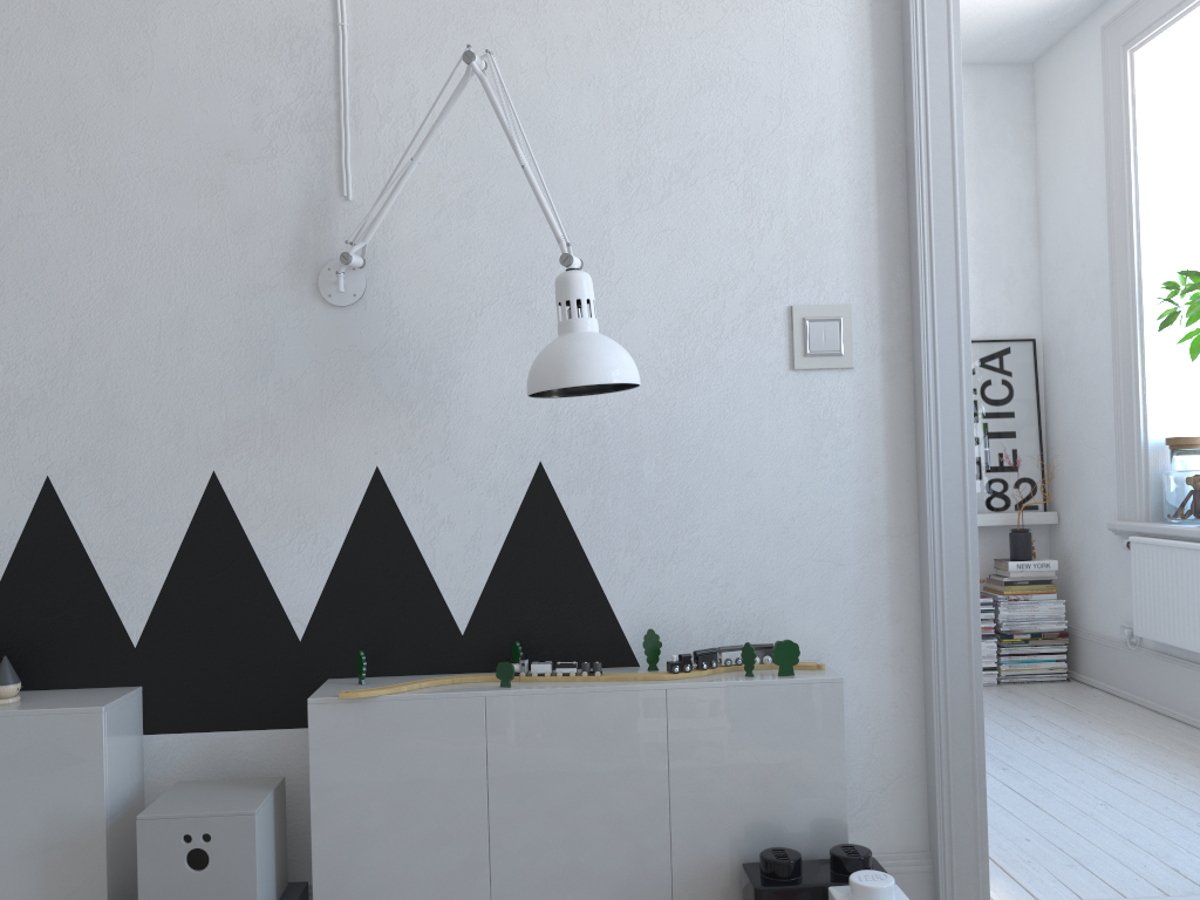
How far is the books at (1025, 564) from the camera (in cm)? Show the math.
Endpoints: (994, 565), (1058, 566)
Real size ≈ 29.4 cm
Size in pixels = sqrt((1058 - 994)^2 + (566 - 565)^2) = 64 px
Focal length ≈ 1040 px
Depth = focal length * real size / size in pixels = 1040 * 29.4 / 64 = 477.8 cm
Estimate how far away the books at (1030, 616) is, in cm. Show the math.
Endpoints: (995, 616), (1065, 614)
Real size ≈ 32.4 cm
Size in pixels = sqrt((1065 - 995)^2 + (616 - 614)^2) = 70 px
Depth = focal length * real size / size in pixels = 1040 * 32.4 / 70 = 481.4 cm
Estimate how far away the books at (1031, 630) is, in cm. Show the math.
Endpoints: (995, 631), (1066, 628)
Real size ≈ 32.7 cm
Size in pixels = sqrt((1066 - 995)^2 + (631 - 628)^2) = 71 px
Depth = focal length * real size / size in pixels = 1040 * 32.7 / 71 = 479.0 cm
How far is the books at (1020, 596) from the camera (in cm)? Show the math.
Endpoints: (982, 592), (1057, 597)
Real size ≈ 34.8 cm
Size in pixels = sqrt((1057 - 982)^2 + (597 - 592)^2) = 75 px
Depth = focal length * real size / size in pixels = 1040 * 34.8 / 75 = 482.6 cm
